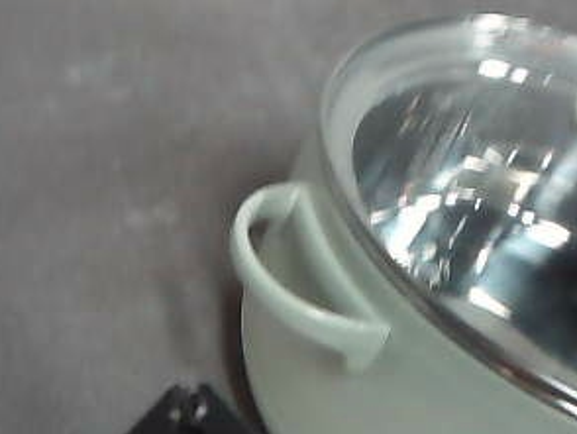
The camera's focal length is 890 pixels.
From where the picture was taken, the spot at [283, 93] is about 608mm away.
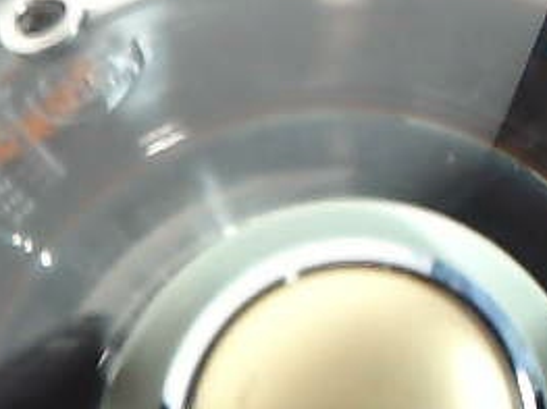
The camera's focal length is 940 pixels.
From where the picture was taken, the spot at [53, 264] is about 199mm away.
